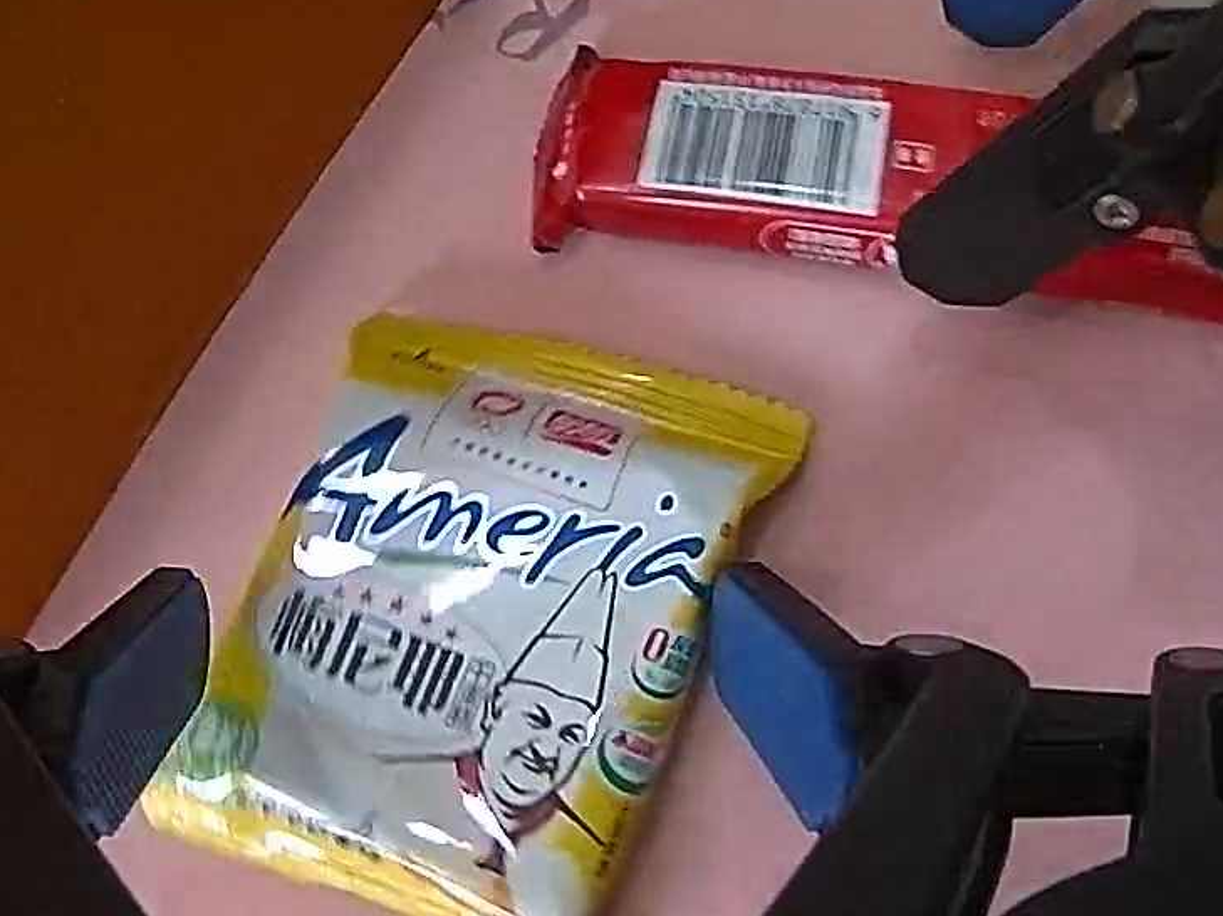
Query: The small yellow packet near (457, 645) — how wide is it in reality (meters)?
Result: That'd be about 0.056 meters.
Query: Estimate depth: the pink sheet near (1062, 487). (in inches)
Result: That's 5.9 inches.
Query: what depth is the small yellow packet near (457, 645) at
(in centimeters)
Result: 14.8 centimeters or so.
